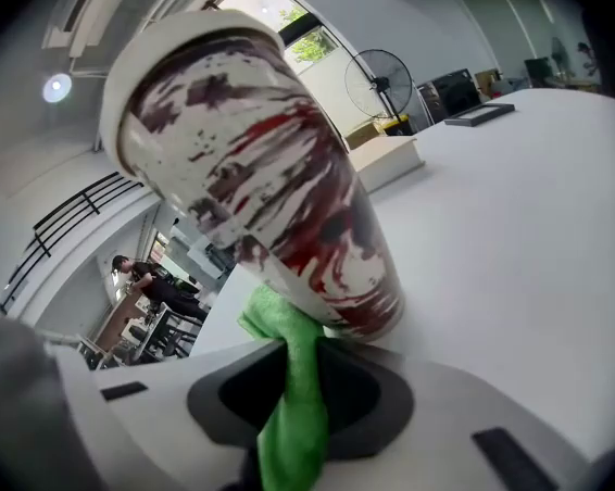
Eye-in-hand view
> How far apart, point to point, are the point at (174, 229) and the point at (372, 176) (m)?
About 4.546 meters.
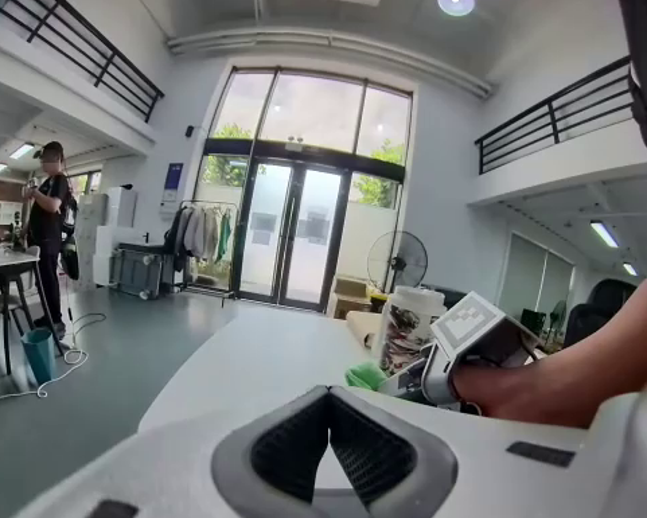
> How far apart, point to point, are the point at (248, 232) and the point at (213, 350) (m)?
About 3.290 meters.
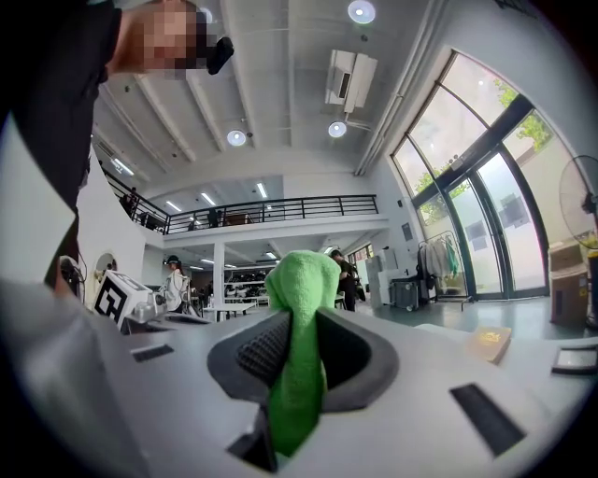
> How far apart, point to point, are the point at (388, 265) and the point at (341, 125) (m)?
About 4.483 meters.
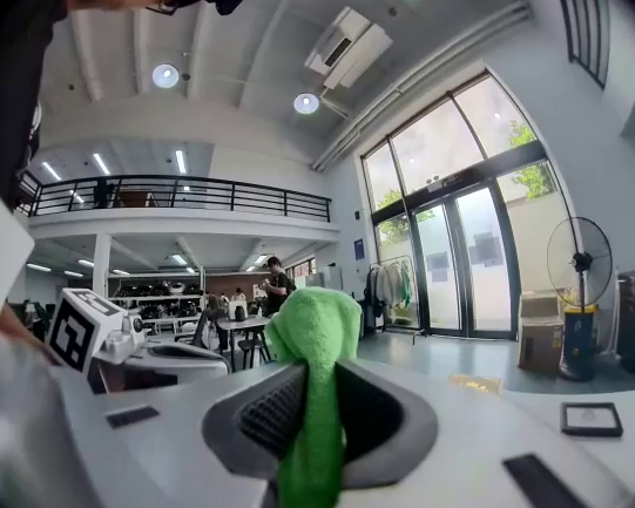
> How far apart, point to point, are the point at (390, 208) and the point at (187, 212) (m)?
About 4.279 meters.
